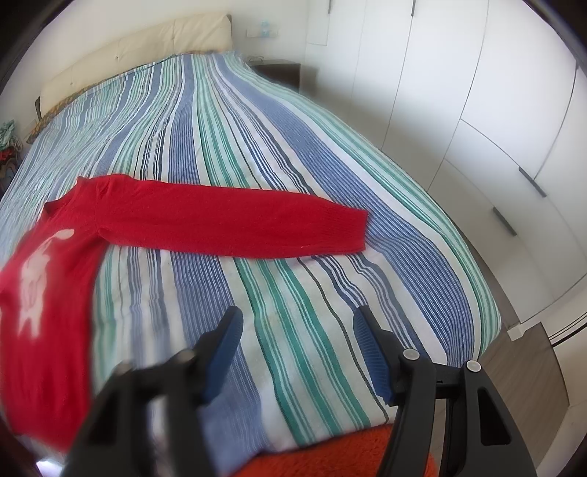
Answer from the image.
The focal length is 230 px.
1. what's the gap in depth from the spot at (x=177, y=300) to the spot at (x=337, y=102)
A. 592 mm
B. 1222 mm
B. 1222 mm
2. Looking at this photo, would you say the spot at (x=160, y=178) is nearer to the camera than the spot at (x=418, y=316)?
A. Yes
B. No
B. No
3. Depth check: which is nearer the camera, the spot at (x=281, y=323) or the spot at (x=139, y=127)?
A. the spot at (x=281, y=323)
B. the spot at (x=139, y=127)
A. the spot at (x=281, y=323)
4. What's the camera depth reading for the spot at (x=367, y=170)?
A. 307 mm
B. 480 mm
A. 307 mm
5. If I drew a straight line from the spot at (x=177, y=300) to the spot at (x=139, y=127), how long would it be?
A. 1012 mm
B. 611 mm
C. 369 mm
B. 611 mm
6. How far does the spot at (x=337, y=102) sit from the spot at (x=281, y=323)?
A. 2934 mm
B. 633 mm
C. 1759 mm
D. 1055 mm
C. 1759 mm
